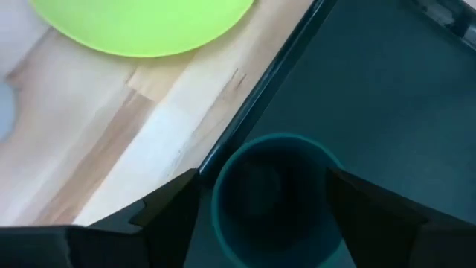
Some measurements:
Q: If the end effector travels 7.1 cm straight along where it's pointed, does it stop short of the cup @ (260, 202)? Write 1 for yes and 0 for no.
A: 1
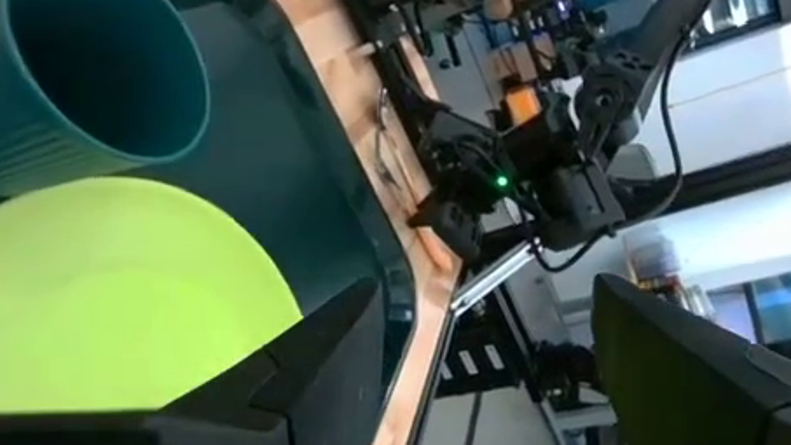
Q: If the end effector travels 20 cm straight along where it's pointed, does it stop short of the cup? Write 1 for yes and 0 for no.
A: 0
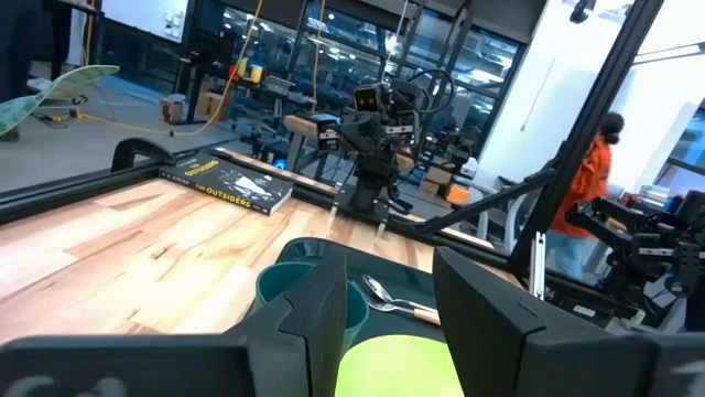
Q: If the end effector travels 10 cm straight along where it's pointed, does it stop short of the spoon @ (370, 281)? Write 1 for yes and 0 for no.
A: 1
